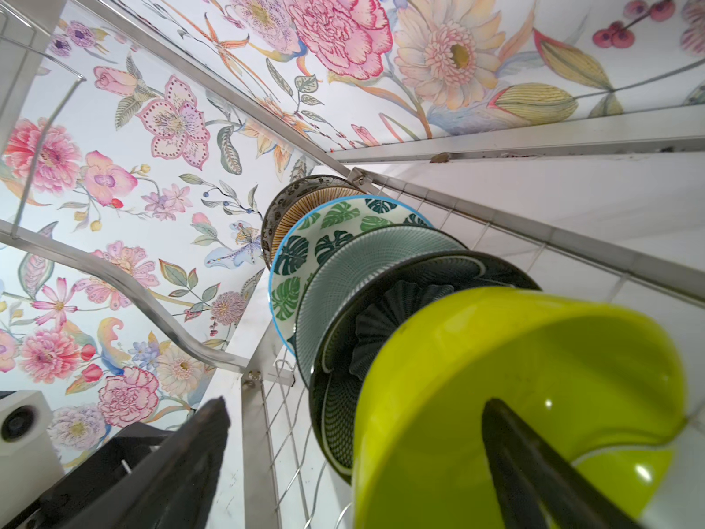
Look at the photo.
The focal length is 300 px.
(1) how far is the surface at (282, 203) from the surface at (67, 20) in real life
Roughly is fine.
Solution: 65 cm
(2) How far does the camera sit from the surface at (179, 179)? Roughly is fine.
Solution: 67 cm
(3) Is the surface at (626, 144) further away from the camera than the surface at (120, 387)? Return a boolean.
Solution: false
(4) Ranking the surface at (67, 20) and the surface at (282, 203) by distance from the camera, which comes out farther?
Solution: the surface at (67, 20)
(5) How much distance separates the camera from the surface at (34, 492)? Roughly is fine.
Solution: 23 cm
(6) distance from camera to the surface at (700, 93)? Roughly is fine.
Solution: 17 cm
(7) How much distance lies between the surface at (120, 387) and the surface at (700, 93), point to point? Roughly is fine.
Solution: 104 cm
